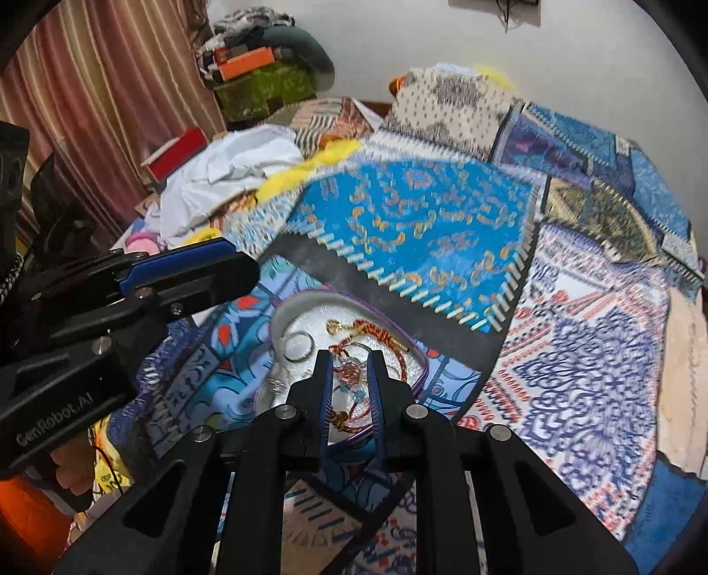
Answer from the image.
Camera distance of the jewelry located at (286, 340)? In inches, please. Digits only. Answer: 6.8
Would the jewelry located at (286, 340) make it through a 1.4 inches-wide passage? Answer: Yep.
